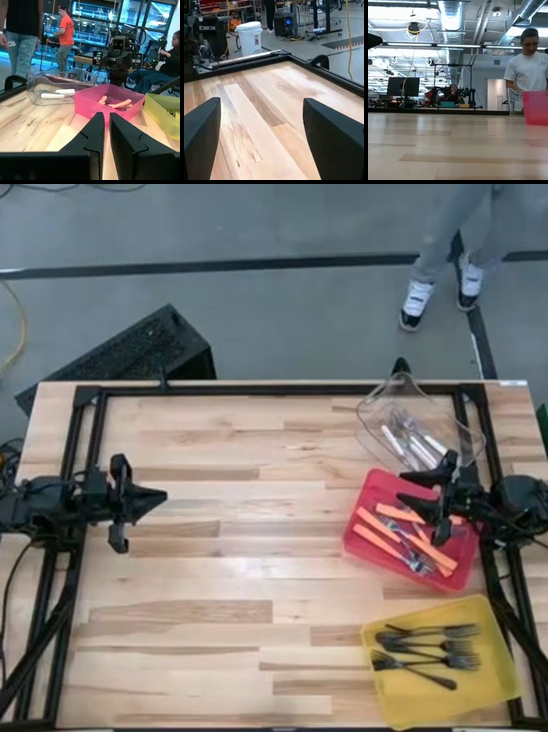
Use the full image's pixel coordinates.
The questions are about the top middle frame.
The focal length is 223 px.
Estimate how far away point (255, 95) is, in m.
0.538
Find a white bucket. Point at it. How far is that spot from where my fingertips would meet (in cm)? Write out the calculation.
Where the fingertips would meet: pixel (263, 107), depth ≈ 10.9 cm
White bucket: pixel (250, 37), depth ≈ 359.5 cm
Forward = object depth - fingertip depth = 359.5 - 10.9 = 348.6 cm
Right of the fingertips ≈ 12.5 cm
Down from the fingertips ≈ -53.8 cm
Distance = √(forward² + right² + down²) = √(348.6² + 12.5² + (-53.8)²) = 352.9 cm
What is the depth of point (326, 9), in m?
4.497
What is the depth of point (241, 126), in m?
0.420
